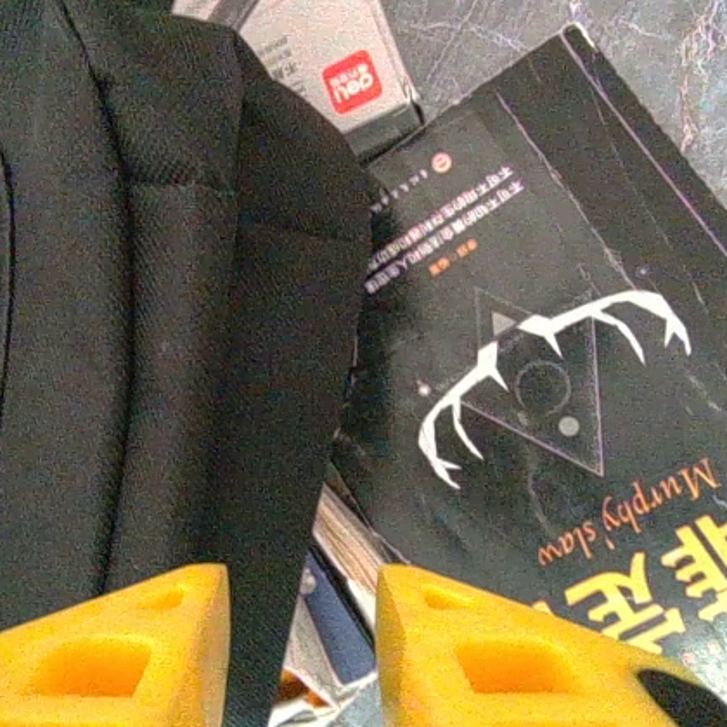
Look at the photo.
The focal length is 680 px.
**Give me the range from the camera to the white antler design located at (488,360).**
0.218 m

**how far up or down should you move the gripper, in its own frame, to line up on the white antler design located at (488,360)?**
0.028 m down

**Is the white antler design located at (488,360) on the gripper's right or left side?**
Right

